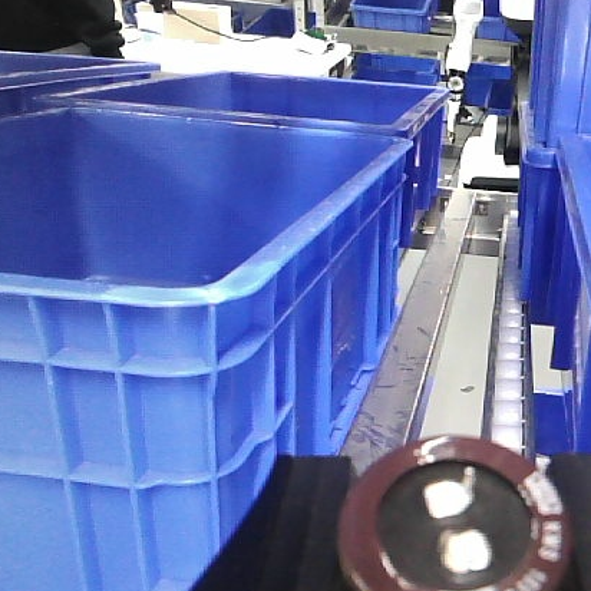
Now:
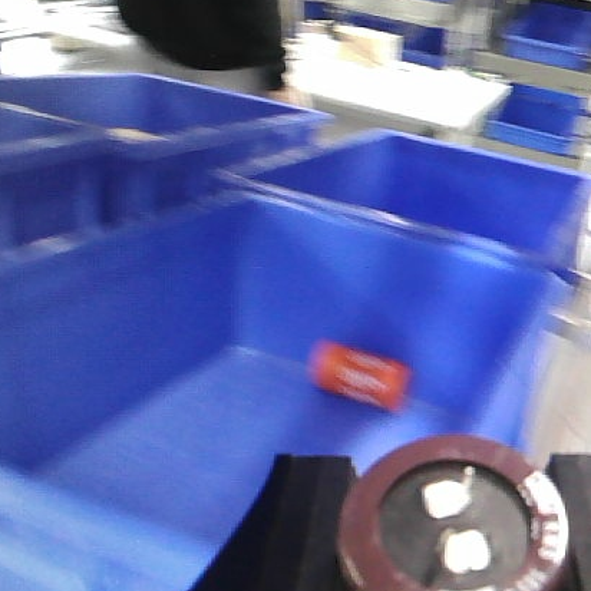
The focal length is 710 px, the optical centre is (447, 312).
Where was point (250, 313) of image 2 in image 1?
[94, 232]
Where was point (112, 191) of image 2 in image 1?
out of view
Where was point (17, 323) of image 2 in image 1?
out of view
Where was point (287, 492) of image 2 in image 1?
on the gripper
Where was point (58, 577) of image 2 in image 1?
out of view
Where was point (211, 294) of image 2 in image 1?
[43, 208]
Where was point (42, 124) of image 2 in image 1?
out of view
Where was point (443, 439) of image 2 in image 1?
on the gripper
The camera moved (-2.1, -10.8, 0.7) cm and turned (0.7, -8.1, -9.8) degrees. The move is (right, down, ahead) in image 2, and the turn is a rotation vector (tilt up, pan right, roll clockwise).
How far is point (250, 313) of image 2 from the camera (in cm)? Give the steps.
In image 1: (94, 232)
Lens distortion: small
Corrected for the turn = (94, 232) rotated by (-0.7, 8.1, 9.8) degrees = (228, 198)
Shift in y = 198 - 313 = -115 px
Pixels from centre = 198 - 312 = -114 px
Depth = (focal length * move down - pixels from centre * move ahead) / shift = (710 * (-10.8) - (-114) * 0.7) / (-115) = (-7668 - (-79.8)) / (-115) = -7588.2 / (-115) = 66.0 cm
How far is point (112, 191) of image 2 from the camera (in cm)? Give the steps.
In image 1: out of view, so can't triangulate
Depth ~ 69.2 cm
